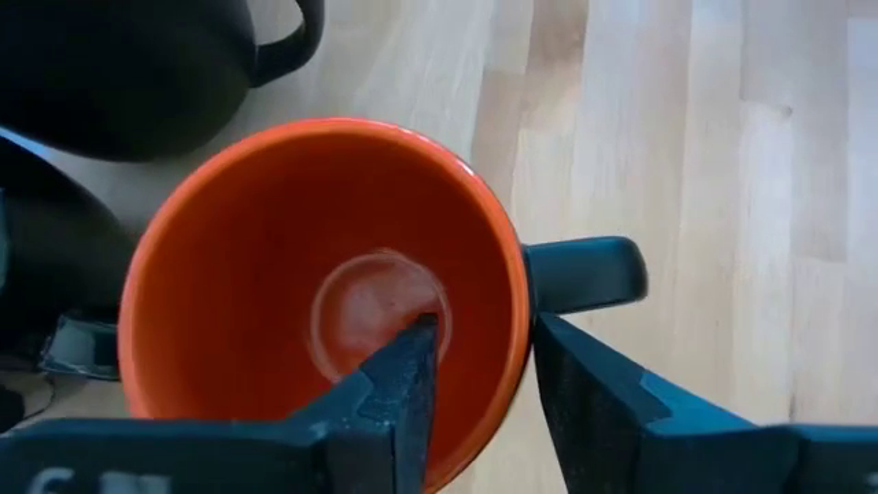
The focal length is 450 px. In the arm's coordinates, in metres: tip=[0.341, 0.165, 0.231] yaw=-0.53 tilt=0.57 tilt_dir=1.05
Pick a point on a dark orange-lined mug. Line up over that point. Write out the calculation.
Dark orange-lined mug: at (294, 205)
Where the gripper would land: (458, 345)
Offset right in the image ≈ -0.051 m
Offset up in the image ≈ 0.033 m
Image right, in the arm's axes = (cos(yaw), sin(yaw)) = (cos(-0.53), sin(-0.53)) = (0.863, -0.506)
Image up, in the arm's axes = (-sin(yaw), cos(yaw)) = (0.506, 0.863)
Move = offset right * image right + offset up * image up = -0.051 * (0.863, -0.506) + 0.033 * (0.506, 0.863) = (-0.027, 0.054) m
Target = tip + move = (0.341, 0.165) + (-0.027, 0.054) = (0.314, 0.219) m
Distance to move = sqrt((-0.027)^2 + 0.054^2) = 0.060 m
Lined up before moving (within 0.02 m)? 0.060 >= 0.02, so no
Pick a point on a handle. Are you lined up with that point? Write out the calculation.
Handle: at (281, 55)
Where the gripper would land: (458, 345)
Offset right in the image ≈ -0.079 m
Offset up in the image ≈ 0.117 m
Image right, in the arm's axes = (cos(yaw), sin(yaw)) = (cos(-0.53), sin(-0.53)) = (0.863, -0.506)
Image up, in the arm's axes = (-sin(yaw), cos(yaw)) = (0.506, 0.863)
Move = offset right * image right + offset up * image up = -0.079 * (0.863, -0.506) + 0.117 * (0.506, 0.863) = (-0.009, 0.141) m
Target = tip + move = (0.341, 0.165) + (-0.009, 0.141) = (0.332, 0.306) m
Distance to move = sqrt((-0.009)^2 + 0.141^2) = 0.141 m
Lined up (within 0.02 m)? 0.141 >= 0.02, so no
